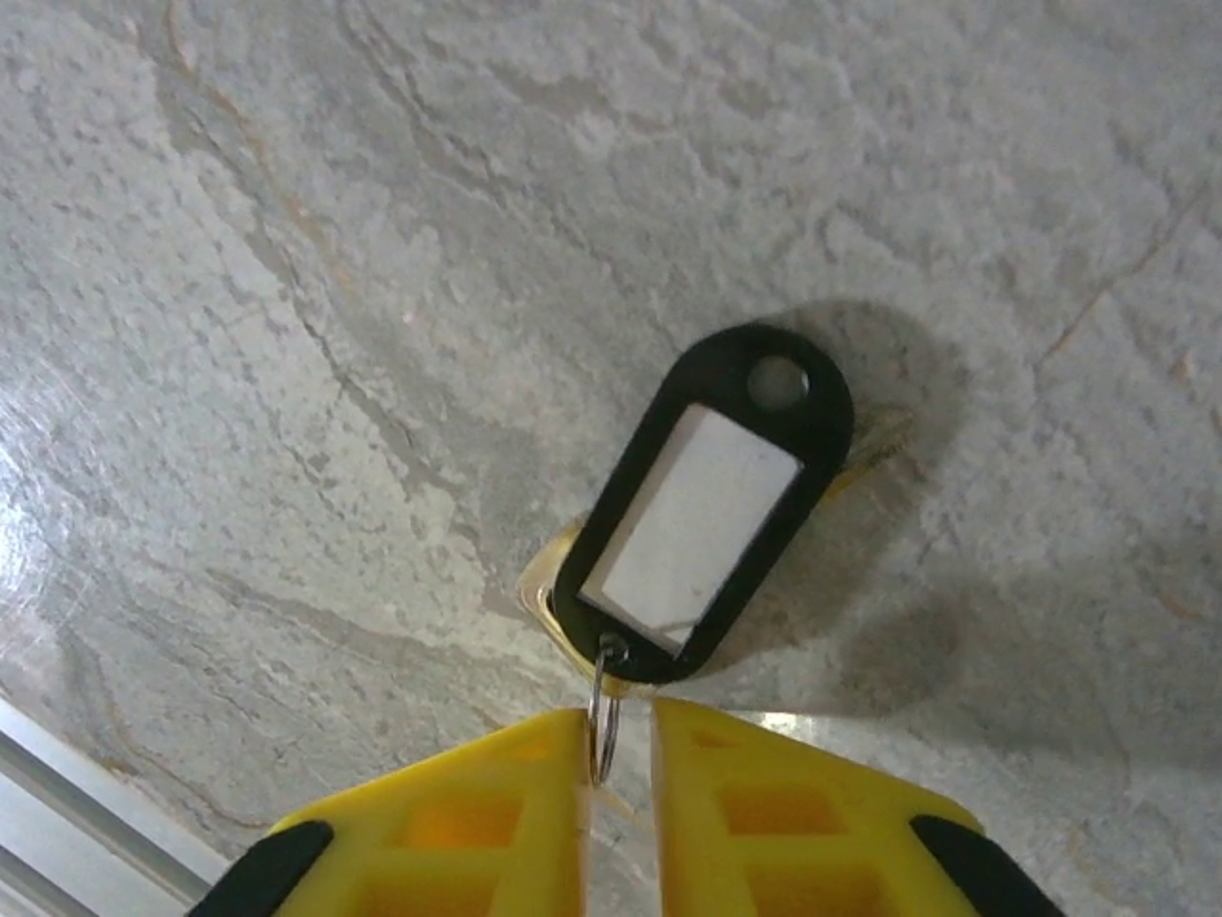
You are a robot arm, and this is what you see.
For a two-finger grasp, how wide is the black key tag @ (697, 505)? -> Around 2.1 centimetres across.
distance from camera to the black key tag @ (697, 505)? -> 8.7 centimetres.
